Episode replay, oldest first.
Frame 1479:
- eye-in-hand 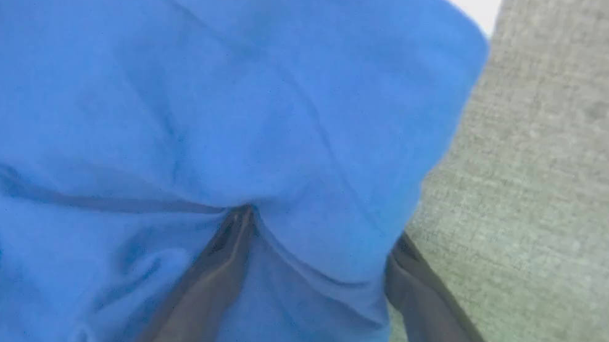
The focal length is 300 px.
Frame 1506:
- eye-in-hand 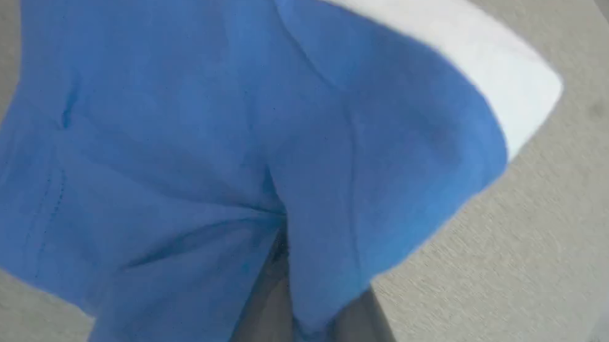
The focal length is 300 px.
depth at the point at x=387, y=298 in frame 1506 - 18 centimetres.
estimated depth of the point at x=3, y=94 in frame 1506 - 13 centimetres.
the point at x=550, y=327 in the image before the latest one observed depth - 8 centimetres.
